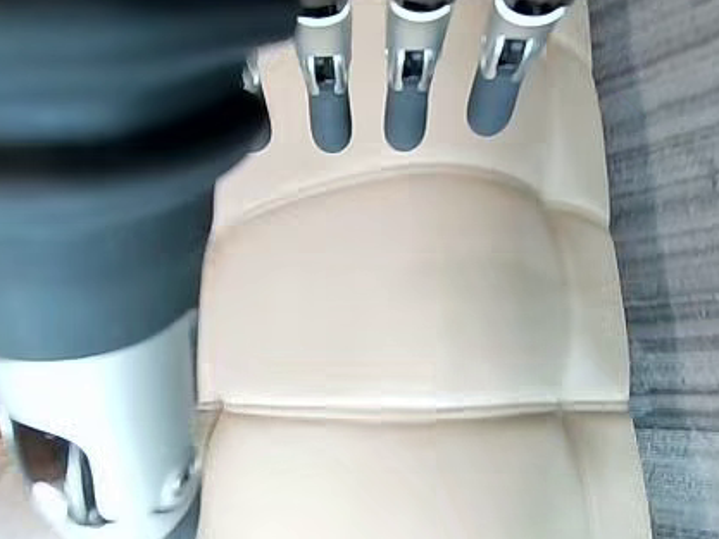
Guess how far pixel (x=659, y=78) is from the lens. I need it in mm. Roughly 672mm
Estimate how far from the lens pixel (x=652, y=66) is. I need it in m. Roughly 0.678m
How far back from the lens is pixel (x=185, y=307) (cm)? Roughly 6.4cm
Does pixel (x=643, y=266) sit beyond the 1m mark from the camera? No
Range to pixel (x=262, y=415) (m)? Roughly 0.487m
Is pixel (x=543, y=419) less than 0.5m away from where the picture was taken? Yes
